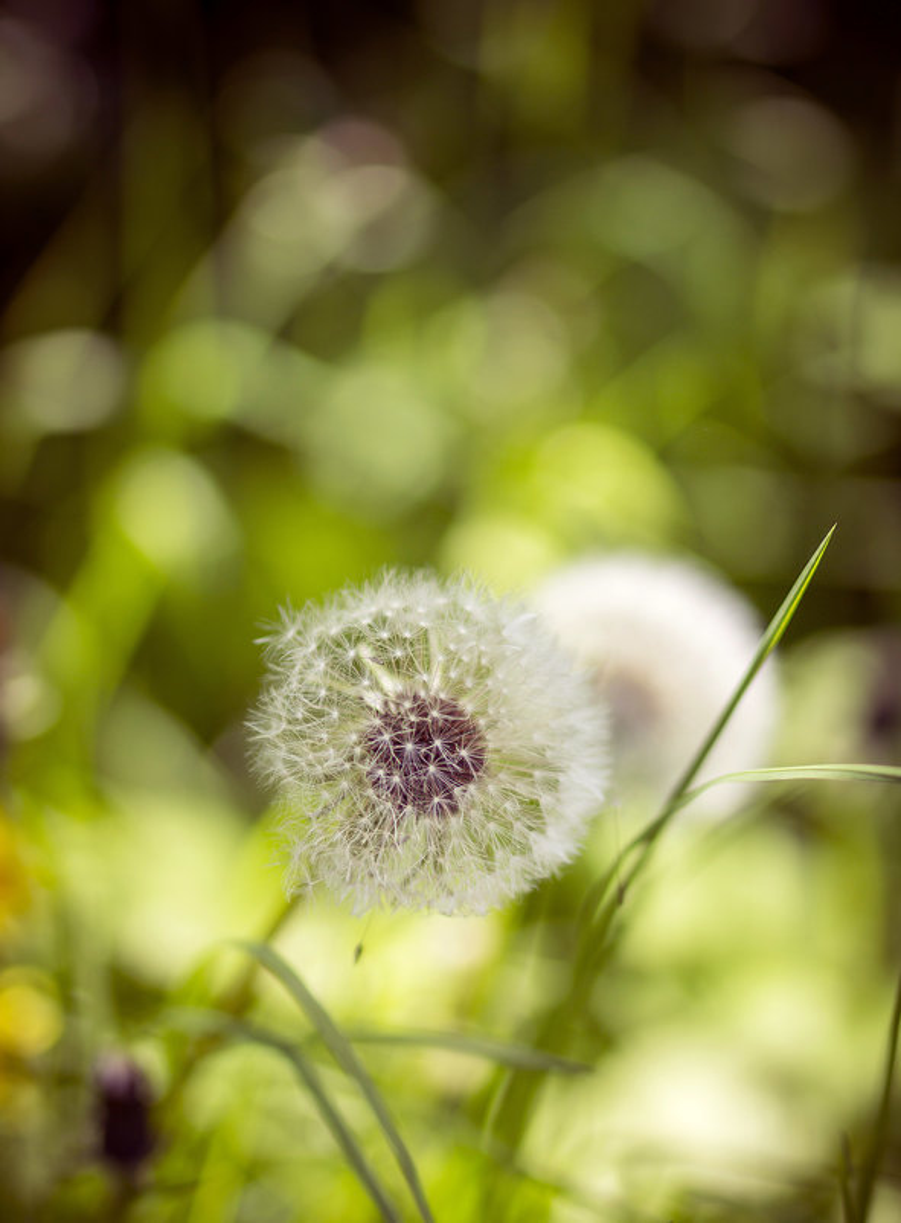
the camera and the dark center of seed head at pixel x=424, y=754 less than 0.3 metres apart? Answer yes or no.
Yes
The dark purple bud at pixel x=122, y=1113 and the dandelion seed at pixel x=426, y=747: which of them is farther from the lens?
Probably the dark purple bud.
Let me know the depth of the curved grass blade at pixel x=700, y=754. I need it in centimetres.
Around 14.5 centimetres.
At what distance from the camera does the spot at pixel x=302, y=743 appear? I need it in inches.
It's 5.7 inches away.
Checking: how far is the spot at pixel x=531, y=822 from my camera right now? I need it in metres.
I'd estimate 0.146 metres.
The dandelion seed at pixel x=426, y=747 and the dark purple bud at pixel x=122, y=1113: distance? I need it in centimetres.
About 8.3 centimetres apart.
